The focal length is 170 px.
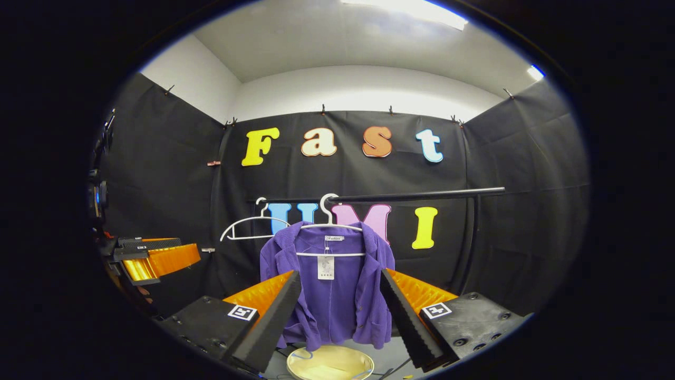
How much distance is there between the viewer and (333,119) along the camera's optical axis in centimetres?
106.5

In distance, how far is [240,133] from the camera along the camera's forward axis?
105.2cm

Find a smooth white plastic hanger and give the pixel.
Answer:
[330,224]

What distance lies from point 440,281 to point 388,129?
1.20 meters

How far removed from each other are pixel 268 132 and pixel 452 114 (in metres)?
1.73

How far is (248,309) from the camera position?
6.5 cm

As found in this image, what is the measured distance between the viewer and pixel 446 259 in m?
0.84

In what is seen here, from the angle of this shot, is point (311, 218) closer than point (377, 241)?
No

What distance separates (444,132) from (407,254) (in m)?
1.06

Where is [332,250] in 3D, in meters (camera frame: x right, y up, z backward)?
(-0.016, -0.177, -0.448)

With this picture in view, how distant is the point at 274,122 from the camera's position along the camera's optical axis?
1.06 metres

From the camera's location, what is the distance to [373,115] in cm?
107.0

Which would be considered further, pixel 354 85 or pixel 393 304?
pixel 354 85

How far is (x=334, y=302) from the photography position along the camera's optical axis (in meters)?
0.43

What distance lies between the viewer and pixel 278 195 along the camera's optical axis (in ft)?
3.19

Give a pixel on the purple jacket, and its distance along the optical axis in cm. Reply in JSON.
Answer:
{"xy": [330, 285], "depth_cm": 43.7}

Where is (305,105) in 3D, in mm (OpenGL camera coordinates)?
(-316, 964, -1406)

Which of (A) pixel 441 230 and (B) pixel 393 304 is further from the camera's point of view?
(A) pixel 441 230

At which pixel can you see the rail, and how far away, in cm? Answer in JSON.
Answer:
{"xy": [411, 196], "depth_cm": 33.0}

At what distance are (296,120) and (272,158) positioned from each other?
0.36 meters
